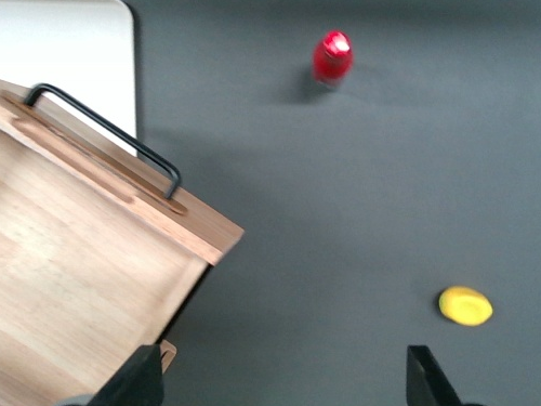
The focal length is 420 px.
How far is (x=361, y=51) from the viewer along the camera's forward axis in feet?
2.08

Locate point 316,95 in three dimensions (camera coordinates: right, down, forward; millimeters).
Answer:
(72, -167, 649)

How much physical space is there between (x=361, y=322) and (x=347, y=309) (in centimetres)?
3.3

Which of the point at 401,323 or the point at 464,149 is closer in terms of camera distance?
the point at 464,149

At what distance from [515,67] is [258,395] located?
2.249ft

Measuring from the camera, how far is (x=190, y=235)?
38.1cm

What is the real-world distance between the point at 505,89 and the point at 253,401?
26.13 inches

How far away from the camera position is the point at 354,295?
683 mm

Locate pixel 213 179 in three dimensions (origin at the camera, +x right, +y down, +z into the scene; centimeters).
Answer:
(-8.9, -3.8, 67.7)

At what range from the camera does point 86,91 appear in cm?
67.4

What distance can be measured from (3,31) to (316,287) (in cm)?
62.8

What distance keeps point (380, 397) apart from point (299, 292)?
0.24 m

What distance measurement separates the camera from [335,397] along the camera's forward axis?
0.71 meters

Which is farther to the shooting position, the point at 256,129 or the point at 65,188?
the point at 256,129

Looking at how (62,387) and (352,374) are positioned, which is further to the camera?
(352,374)

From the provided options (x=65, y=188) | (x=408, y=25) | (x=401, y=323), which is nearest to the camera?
(x=65, y=188)

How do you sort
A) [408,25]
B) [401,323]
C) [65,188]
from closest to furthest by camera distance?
[65,188] < [408,25] < [401,323]

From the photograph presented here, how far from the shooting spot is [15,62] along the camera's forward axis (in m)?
0.68

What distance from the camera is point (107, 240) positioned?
48.3cm

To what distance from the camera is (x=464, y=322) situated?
0.63m

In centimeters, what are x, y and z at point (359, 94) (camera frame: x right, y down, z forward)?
(14.0, -16.9, 64.3)

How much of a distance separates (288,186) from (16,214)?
1.192 feet

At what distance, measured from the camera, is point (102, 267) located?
488 mm
